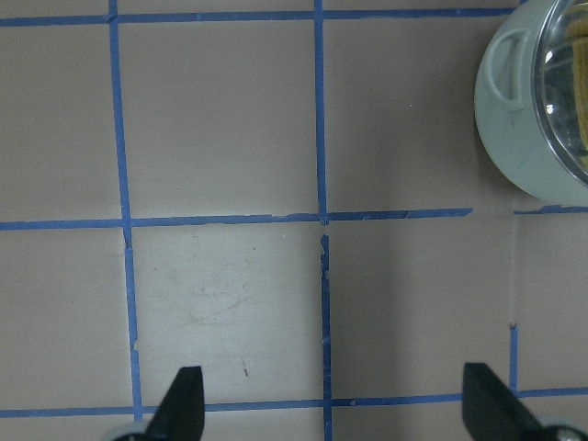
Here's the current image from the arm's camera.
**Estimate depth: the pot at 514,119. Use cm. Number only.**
42.0

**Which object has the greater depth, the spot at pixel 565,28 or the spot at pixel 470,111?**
spot at pixel 470,111

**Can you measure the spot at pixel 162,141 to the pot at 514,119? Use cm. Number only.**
38.7

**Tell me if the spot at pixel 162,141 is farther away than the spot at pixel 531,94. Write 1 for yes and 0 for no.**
1

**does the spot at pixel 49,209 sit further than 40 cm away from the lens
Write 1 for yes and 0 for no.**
1

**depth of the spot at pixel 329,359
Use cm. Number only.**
53.8

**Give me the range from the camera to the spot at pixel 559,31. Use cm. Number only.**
37.5

